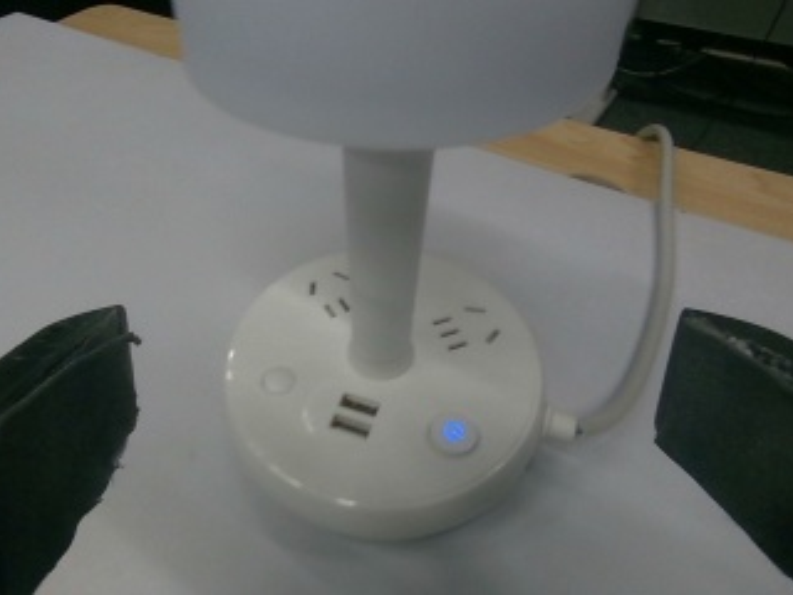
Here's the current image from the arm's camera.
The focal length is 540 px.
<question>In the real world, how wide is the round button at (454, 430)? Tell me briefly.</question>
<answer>Best guess: 16mm.</answer>
